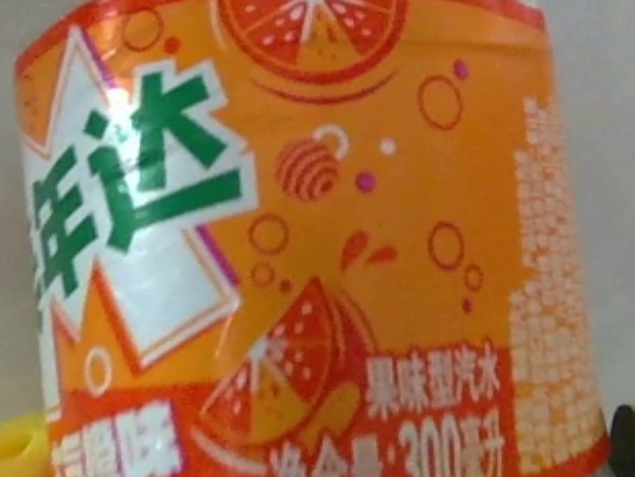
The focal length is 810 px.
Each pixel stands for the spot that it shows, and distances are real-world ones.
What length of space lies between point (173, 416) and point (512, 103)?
1.52 inches

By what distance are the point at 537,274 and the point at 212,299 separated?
29 mm

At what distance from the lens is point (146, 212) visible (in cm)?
6.5

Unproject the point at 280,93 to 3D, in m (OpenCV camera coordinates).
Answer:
(-0.003, -0.011, 0.063)

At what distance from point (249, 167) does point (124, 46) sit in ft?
0.049

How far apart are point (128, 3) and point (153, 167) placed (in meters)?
0.014

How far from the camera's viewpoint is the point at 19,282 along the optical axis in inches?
4.20

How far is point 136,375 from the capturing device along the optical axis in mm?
65

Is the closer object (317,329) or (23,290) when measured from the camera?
(317,329)

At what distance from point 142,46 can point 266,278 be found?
0.021 meters

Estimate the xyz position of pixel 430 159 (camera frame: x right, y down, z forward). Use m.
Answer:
(0.009, -0.007, 0.065)

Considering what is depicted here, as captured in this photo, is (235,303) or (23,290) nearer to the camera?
(235,303)

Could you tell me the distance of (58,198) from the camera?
7.0 cm

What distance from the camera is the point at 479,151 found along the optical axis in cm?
6.8

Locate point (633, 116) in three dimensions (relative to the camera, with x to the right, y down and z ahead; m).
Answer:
(0.053, -0.020, 0.131)

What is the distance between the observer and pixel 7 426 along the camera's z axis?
0.088 metres

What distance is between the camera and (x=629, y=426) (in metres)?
0.087

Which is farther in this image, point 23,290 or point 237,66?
point 23,290

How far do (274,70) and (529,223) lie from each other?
0.027 metres

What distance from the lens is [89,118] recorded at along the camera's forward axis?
0.067 metres

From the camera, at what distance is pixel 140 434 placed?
6.5 centimetres
